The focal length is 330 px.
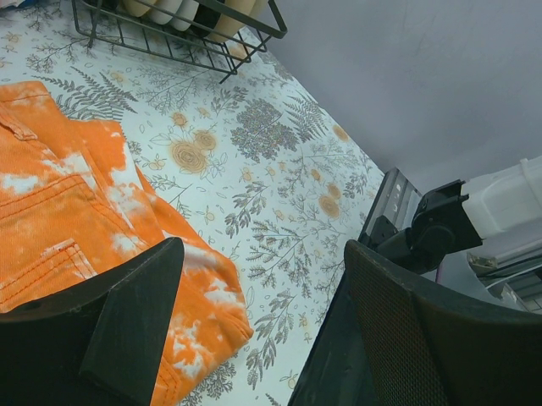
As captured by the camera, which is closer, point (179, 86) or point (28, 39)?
point (28, 39)

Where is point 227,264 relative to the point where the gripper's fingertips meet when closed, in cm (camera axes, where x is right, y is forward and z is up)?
(-3.0, 13.7, -3.2)

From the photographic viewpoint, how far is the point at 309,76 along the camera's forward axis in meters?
0.677

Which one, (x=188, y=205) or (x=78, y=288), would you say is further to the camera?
(x=188, y=205)

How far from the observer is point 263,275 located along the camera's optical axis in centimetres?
34.8

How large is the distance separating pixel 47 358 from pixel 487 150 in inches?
28.23

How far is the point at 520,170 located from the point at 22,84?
478 mm

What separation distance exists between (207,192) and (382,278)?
283mm

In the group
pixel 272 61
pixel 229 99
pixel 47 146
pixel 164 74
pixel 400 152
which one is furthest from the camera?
pixel 400 152

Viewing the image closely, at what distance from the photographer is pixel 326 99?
68.4cm

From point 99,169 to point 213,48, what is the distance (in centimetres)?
34.2

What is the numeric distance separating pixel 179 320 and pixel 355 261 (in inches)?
6.29

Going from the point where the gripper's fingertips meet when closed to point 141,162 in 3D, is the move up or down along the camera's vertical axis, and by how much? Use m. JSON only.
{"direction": "up", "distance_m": 0.061}

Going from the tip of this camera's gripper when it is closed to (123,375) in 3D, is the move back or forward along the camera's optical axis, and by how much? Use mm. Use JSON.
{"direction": "back", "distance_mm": 59}

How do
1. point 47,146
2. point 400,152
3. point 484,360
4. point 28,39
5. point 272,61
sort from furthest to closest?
point 400,152 > point 272,61 > point 28,39 > point 47,146 > point 484,360

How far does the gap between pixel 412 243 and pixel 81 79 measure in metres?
0.423

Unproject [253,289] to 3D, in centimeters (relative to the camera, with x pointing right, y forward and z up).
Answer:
(-1.1, 33.1, -8.3)

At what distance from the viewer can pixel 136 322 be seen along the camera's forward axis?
99 millimetres

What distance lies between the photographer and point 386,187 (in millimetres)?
641

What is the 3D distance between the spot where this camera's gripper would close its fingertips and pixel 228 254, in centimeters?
19.2

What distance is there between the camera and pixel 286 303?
0.346 meters

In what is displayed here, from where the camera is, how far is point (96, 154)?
275 millimetres

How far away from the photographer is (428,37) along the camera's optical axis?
55.9cm

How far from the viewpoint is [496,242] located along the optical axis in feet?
2.227

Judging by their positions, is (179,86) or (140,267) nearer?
(140,267)

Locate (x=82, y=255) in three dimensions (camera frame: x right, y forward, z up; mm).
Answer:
(-123, 223, -34)

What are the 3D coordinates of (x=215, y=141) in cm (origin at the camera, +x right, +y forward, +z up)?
(-6.1, 41.4, 8.0)
